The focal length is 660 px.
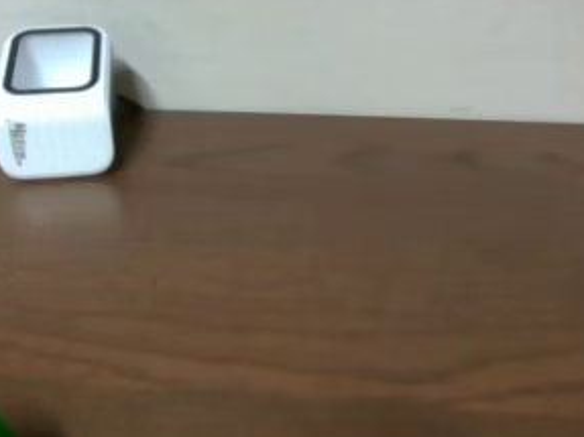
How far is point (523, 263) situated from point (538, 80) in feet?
0.761

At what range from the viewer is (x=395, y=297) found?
38.5cm

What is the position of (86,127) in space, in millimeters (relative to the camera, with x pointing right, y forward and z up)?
(-151, 482, 68)

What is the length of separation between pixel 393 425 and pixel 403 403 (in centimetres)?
1.5

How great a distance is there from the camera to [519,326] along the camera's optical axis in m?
0.364

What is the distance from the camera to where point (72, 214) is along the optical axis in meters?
0.462

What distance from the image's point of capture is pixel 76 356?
343mm

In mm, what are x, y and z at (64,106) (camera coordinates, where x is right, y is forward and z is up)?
(-166, 477, 82)

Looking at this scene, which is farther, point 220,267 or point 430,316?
point 220,267

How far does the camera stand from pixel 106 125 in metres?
0.485

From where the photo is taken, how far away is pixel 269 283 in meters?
0.396

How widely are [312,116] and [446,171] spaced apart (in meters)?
0.146

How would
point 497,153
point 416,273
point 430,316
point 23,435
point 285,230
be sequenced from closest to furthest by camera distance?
point 23,435
point 430,316
point 416,273
point 285,230
point 497,153

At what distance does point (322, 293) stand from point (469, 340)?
3.40 inches

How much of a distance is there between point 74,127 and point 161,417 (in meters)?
0.255

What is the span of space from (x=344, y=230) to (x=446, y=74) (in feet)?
0.712

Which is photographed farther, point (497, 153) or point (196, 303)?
point (497, 153)

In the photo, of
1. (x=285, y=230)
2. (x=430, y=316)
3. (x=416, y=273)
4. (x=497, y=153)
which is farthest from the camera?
(x=497, y=153)

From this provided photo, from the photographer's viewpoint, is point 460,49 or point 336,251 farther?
point 460,49

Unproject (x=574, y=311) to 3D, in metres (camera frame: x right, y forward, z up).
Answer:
(0.159, 0.374, -0.053)

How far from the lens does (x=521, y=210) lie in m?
0.466

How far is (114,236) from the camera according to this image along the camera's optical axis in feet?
1.441

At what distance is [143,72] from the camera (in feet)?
1.985
